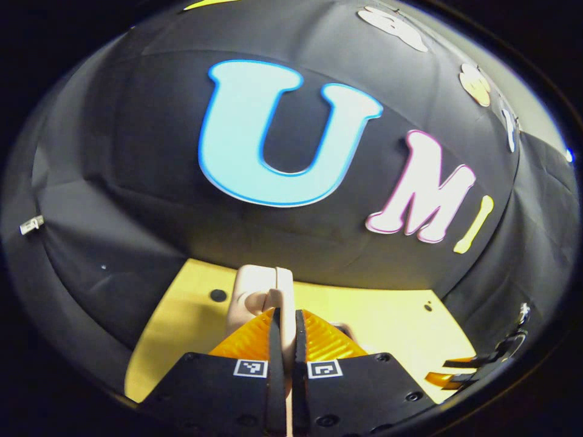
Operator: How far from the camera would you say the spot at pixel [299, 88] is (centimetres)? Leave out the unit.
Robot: 28.9
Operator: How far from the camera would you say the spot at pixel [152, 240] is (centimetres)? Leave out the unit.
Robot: 46.7
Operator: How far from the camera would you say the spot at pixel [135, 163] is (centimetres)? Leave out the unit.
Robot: 30.8
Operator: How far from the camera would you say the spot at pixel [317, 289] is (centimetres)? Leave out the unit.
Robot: 62.4
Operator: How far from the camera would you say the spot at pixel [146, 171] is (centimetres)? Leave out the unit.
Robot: 32.5
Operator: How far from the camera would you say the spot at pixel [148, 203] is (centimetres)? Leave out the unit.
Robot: 38.0
